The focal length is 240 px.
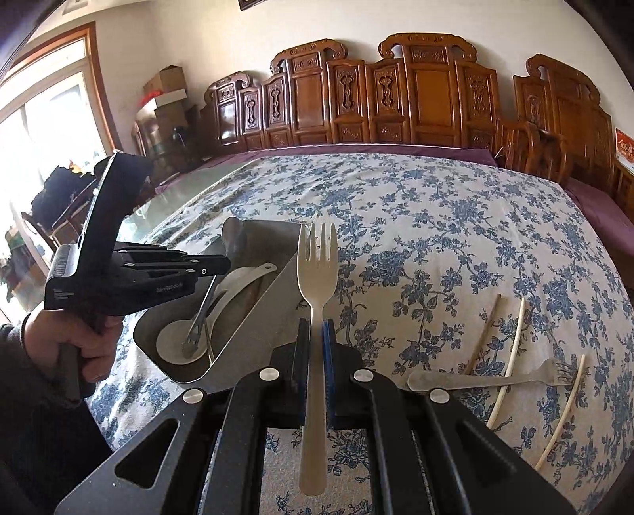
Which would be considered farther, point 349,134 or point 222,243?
point 349,134

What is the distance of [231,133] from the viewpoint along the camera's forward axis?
1.571m

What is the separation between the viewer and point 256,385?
0.072m

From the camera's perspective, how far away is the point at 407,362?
0.606 feet

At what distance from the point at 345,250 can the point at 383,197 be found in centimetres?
16.3

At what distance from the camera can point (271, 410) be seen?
2.60 inches

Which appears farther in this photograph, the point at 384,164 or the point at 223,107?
the point at 223,107

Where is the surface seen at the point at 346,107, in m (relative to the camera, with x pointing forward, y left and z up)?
(1.127, -0.172, 0.879)

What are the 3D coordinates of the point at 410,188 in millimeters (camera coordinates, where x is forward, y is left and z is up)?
(422, -180, 149)

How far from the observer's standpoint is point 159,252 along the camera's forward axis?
20.1cm

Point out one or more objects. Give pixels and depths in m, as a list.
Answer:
- tray [277, 293]: 0.214 m
- metal fork [491, 378]: 0.147 m
- cream plastic fork [317, 262]: 0.152 m

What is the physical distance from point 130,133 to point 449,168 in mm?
2387

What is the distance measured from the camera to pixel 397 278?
260 millimetres

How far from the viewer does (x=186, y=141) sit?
1.543m

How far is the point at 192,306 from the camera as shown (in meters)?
0.262

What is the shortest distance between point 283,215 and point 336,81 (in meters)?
1.162

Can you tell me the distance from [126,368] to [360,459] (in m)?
0.281

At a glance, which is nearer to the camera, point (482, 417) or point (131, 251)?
point (482, 417)
